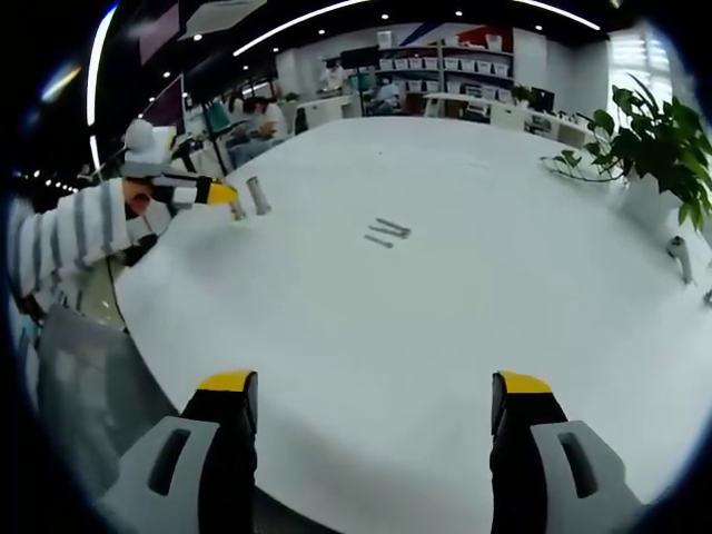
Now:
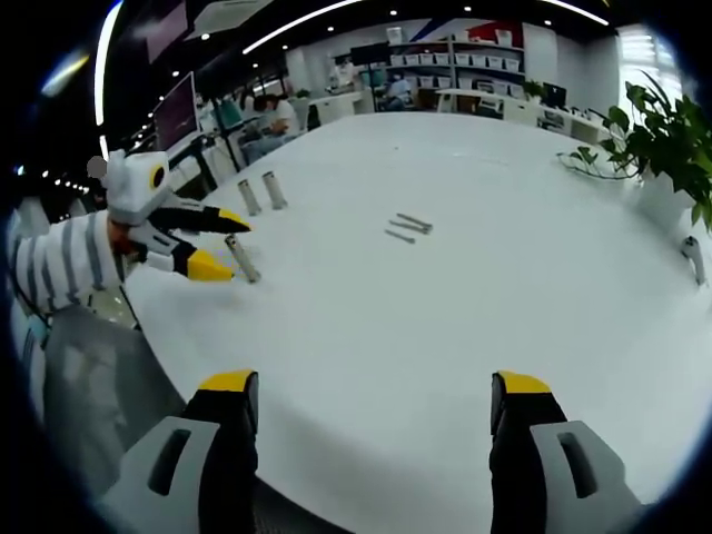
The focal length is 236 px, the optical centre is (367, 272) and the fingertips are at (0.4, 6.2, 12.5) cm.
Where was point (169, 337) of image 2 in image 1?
[159, 340]
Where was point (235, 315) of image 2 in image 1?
[221, 318]
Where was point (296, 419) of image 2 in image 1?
[289, 423]
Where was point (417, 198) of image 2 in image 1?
[399, 203]
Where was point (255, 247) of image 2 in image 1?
[240, 252]
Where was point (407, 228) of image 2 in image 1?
[386, 233]
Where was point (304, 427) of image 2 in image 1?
[298, 431]
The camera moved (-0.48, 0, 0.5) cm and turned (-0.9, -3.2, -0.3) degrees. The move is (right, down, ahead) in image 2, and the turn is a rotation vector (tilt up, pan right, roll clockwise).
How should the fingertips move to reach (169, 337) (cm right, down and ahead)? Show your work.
Same point in image 1: (159, 340)
Lens distortion: too large to triangulate
Estimated depth ~ 20.8 cm
Right of the camera ~ -24.7 cm
Down from the camera ~ 8.2 cm
From the fingertips = (right, down, depth) - fingertips = (-24.7, 8.2, 20.8) - (0.4, 6.2, 12.5) = (-25.1, 2.0, 8.3) cm
Between the fingers? no
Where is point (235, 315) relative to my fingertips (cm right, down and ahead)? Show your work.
Same point in image 1: (221, 318)
Lens distortion: too large to triangulate
Estimated depth ~ 21.9 cm
Right of the camera ~ -14.0 cm
Down from the camera ~ 4.6 cm
From the fingertips = (right, down, depth) - fingertips = (-14.0, 4.6, 21.9) - (0.4, 6.2, 12.5) = (-14.4, -1.6, 9.4) cm
Between the fingers? no
